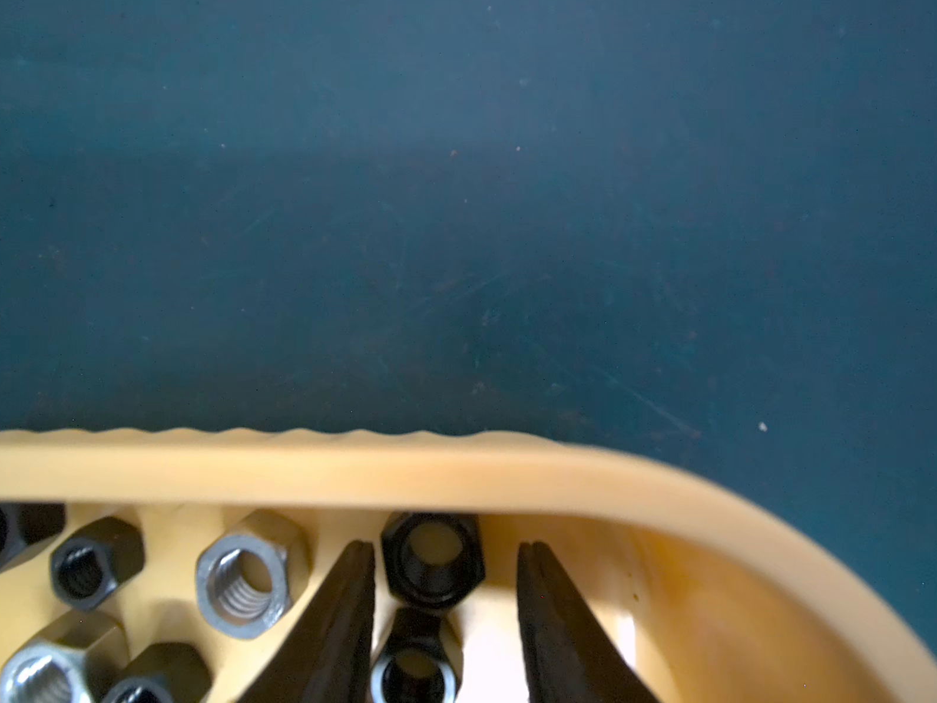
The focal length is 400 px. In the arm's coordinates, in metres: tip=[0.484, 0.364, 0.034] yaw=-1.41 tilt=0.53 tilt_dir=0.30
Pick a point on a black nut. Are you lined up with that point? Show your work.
Black nut: pixel (431, 563)
Going straight down, the gripper lands at: (441, 560)
Offset right in the picture ~ -0.002 m
Offset up in the picture ~ -0.002 m
Picture right, in the arm's axes = (cos(yaw), sin(yaw)) = (cos(-1.41), sin(-1.41)) = (0.160, -0.987)
Picture up, in the arm's axes = (-sin(yaw), cos(yaw)) = (0.987, 0.160)
Move = offset right * picture right + offset up * picture up = -0.002 * (0.160, -0.987) + (-0.002) * (0.987, 0.160) = (-0.002, 0.002) m
Goal = tip + move = (0.484, 0.364) + (-0.002, 0.002) = (0.482, 0.366) m
Length of the move = sqrt((-0.002)**2 + 0.002**2) = 0.003 m
Lined up (within 0.02 m)? 0.003 < 0.02, so yes
